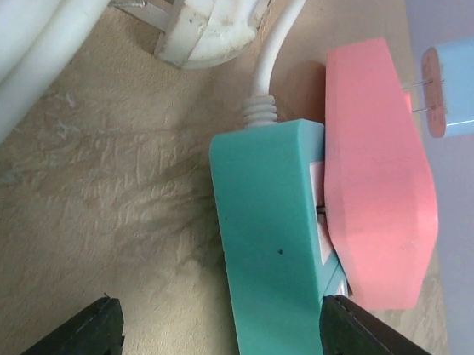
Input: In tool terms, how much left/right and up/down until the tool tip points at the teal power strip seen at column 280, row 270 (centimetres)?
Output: I'd say 1.9cm to the right and 0.5cm up.
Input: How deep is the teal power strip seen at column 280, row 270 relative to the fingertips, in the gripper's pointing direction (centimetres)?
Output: I'd say 1.4cm.
